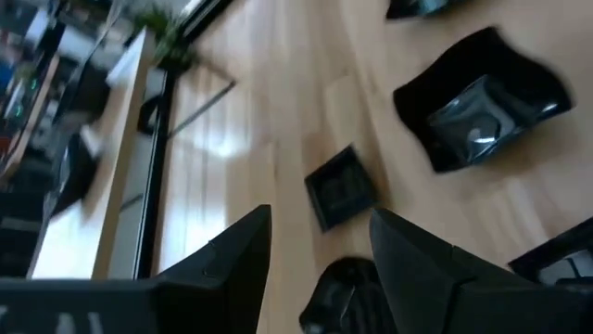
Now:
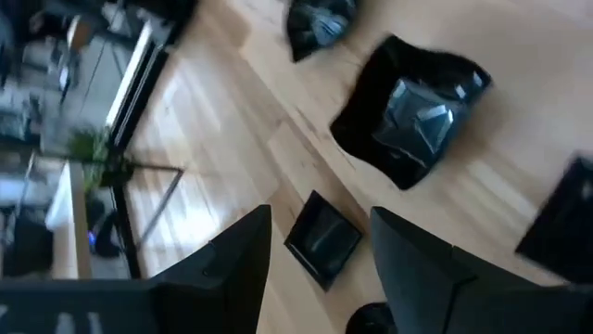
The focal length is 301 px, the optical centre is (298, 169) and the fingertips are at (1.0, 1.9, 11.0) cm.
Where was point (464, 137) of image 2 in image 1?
[514, 151]
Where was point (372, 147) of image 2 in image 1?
[423, 127]
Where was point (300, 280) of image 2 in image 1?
[303, 216]
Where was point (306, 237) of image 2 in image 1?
[325, 182]
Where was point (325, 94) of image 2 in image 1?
[401, 62]
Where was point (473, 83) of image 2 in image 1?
[545, 107]
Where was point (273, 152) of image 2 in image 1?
[327, 97]
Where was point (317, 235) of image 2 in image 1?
[336, 183]
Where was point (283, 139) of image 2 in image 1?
[342, 89]
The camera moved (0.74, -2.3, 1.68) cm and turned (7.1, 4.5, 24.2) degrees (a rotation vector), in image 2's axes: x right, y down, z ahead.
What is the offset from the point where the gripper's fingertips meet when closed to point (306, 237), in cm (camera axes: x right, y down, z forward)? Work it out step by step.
In image 1: (325, 182)
Lens distortion: small
With the camera's turn undone = (325, 182) rotated by (-7.1, -4.5, -24.2) degrees = (313, 211)
Parallax in y = 211 − 237 = -26 px
Pixels from centre = 211 − 169 = 42 px
Depth = (focal length × move down − pixels from centre × move ahead) / parallax = (301 × (-2.3) − 42 × 1.68) / (-26) = (-692.3 − 70.56) / (-26) = -762.86 / (-26) = 29.3 cm
Right of the camera = (x − centre x) × depth / focal length = (306 − 298) × 29.3 / 301 = 0.8 cm
Down from the camera = (y − centre y) × depth / focal length = (237 − 169) × 29.3 / 301 = 6.6 cm
From the fingertips = (right, down, depth) − fingertips = (0.8, 6.6, 29.3) − (1.0, 1.9, 11.0) = (-0.2, 4.7, 18.3) cm
Would closing now pinch that exact spot? no
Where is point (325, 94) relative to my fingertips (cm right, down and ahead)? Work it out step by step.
In image 1: (401, 62)
Lens distortion: small
With the camera's turn undone = (401, 62) rotated by (-7.1, -4.5, -24.2) degrees = (330, 77)
Parallax in y = 77 − 94 = -17 px
Pixels from centre = 77 − 169 = -92 px
Depth = (focal length × move down − pixels from centre × move ahead) / parallax = (301 × (-2.3) − (-92) × 1.68) / (-17) = (-692.3 − (-154.56)) / (-17) = -537.74 / (-17) = 31.6 cm
Right of the camera = (x − centre x) × depth / focal length = (325 − 298) × 31.6 / 301 = 2.8 cm
Down from the camera = (y − centre y) × depth / focal length = (94 − 169) × 31.6 / 301 = -7.9 cm
From the fingertips = (right, down, depth) − fingertips = (2.8, -7.9, 31.6) − (1.0, 1.9, 11.0) = (1.8, -9.8, 20.6) cm
Would closing now pinch that exact spot? no
